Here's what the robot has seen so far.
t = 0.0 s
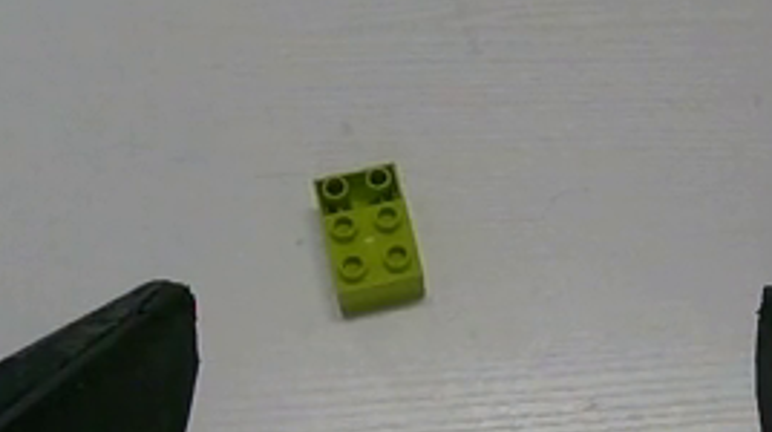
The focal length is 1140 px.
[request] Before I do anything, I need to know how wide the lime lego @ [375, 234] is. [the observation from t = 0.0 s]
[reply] 3 cm
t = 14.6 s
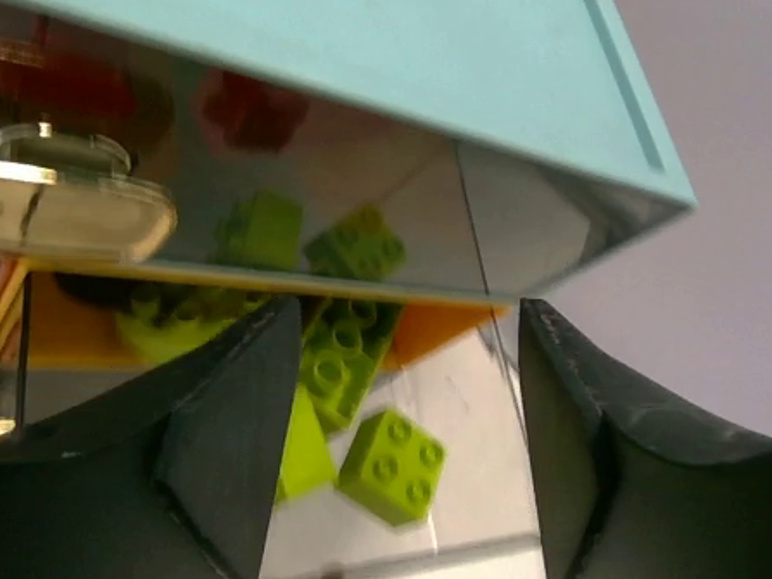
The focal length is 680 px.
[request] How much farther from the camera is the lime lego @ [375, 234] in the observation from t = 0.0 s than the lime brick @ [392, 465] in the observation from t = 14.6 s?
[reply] 17 cm
